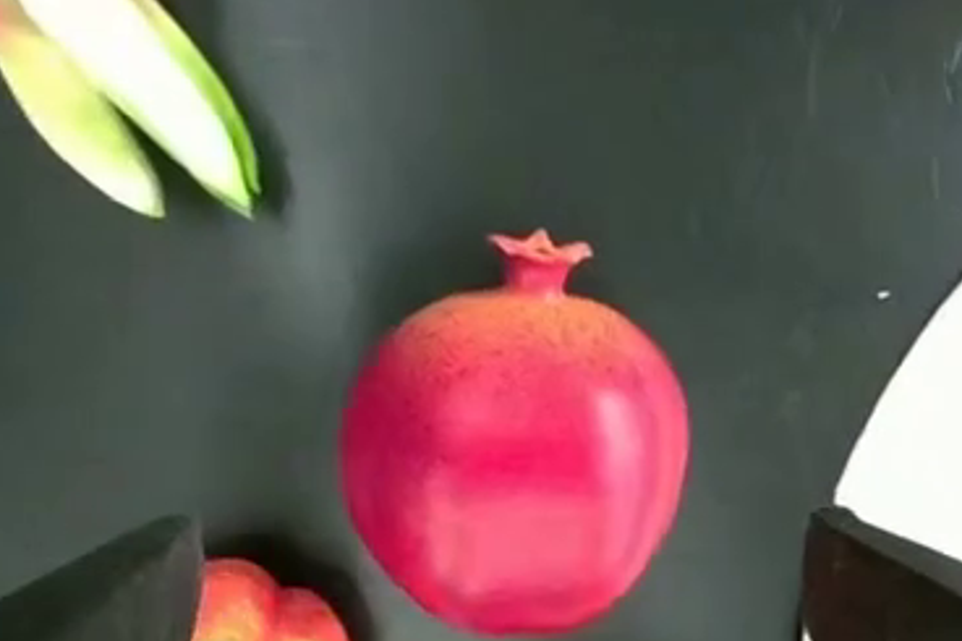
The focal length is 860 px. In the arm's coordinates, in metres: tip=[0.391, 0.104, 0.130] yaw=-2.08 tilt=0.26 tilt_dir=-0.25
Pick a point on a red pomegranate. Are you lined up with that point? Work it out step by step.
Red pomegranate: at (516, 451)
Where the gripper would land: (510, 471)
Gap right in the image ≈ 0.001 m
Gap up in the image ≈ 0.004 m
Image right, in the arm's axes = (cos(yaw), sin(yaw)) = (cos(-2.08), sin(-2.08)) = (-0.487, -0.873)
Image up, in the arm's axes = (-sin(yaw), cos(yaw)) = (0.873, -0.487)
Move = gap right × image right + gap up × image up = 0.001 × (-0.487, -0.873) + 0.004 × (0.873, -0.487) = (0.003, -0.003) m
New position = tip + move = (0.391, 0.104) + (0.003, -0.003) = (0.394, 0.101) m
Length of the move = √(0.003² + (-0.003)²) = 0.004 m
Lined up (within 0.02 m)? 0.004 < 0.02, so yes
